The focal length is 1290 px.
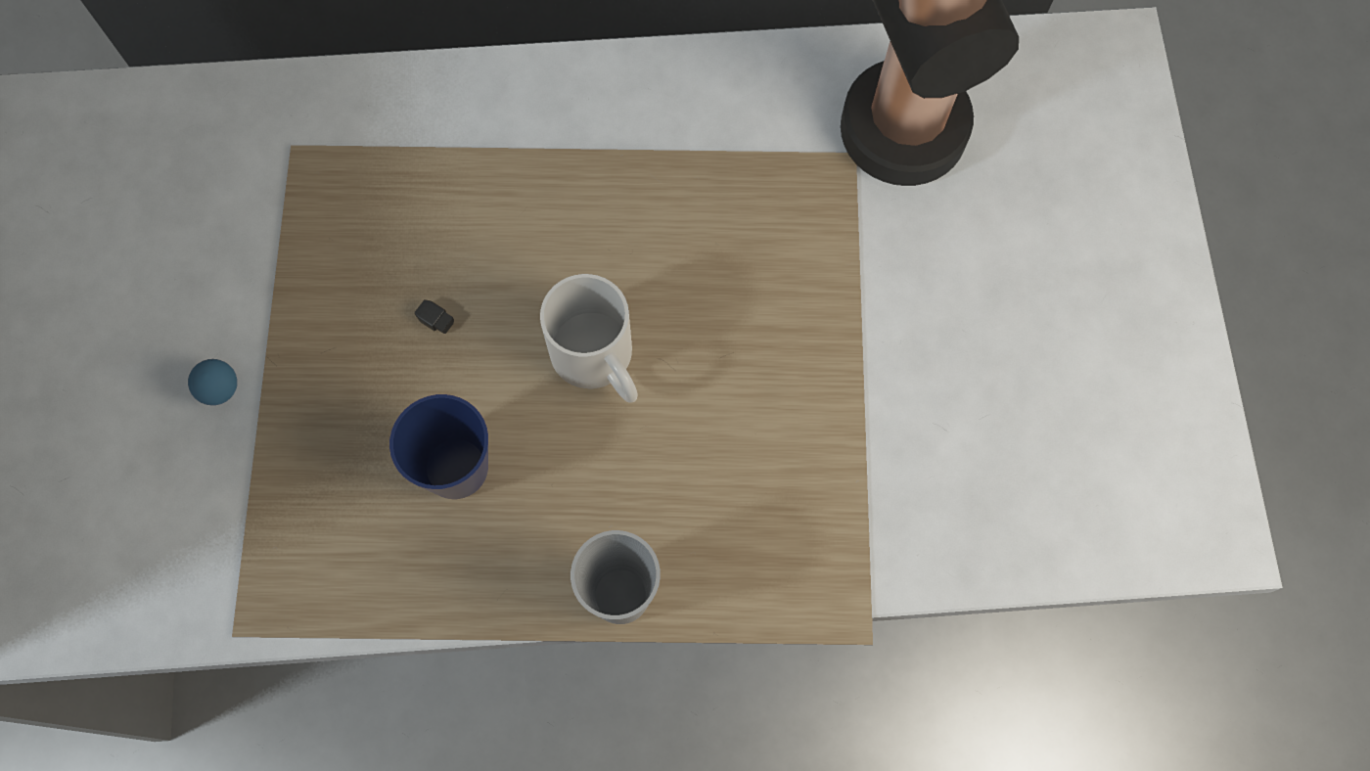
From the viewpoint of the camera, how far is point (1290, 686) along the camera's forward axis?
1639 millimetres

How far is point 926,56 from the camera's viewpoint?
98.5 cm

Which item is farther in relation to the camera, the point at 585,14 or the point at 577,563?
the point at 585,14

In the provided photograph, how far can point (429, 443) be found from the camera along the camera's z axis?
1084 millimetres

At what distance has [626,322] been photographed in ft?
3.445

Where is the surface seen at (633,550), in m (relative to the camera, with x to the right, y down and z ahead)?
(-0.040, 0.128, 1.006)

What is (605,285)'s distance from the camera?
42.01 inches

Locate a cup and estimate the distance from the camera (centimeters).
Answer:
(616, 576), 106.4 centimeters

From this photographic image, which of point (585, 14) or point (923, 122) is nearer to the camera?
point (923, 122)

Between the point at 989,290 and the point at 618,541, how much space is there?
0.415 metres

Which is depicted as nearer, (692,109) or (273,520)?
(273,520)

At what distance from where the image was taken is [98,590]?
1065 mm

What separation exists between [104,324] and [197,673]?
25.87 inches

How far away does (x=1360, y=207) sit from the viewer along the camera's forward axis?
1.850 m

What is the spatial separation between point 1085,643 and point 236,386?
1.102 m

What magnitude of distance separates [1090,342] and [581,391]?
449mm

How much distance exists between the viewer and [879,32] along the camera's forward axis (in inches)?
48.71

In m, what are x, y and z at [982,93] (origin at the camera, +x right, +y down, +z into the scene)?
(0.281, -0.275, 1.217)
